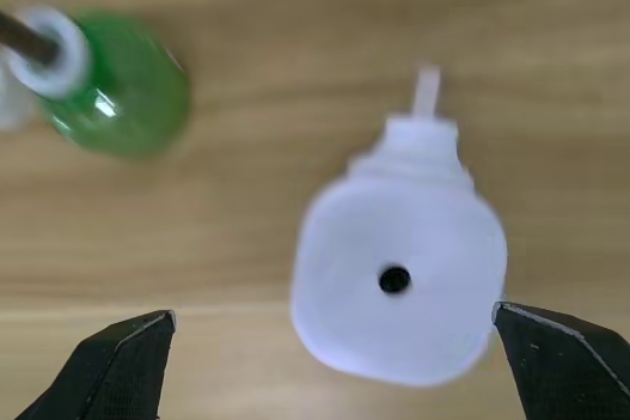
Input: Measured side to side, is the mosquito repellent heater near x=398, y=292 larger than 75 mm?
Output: nope
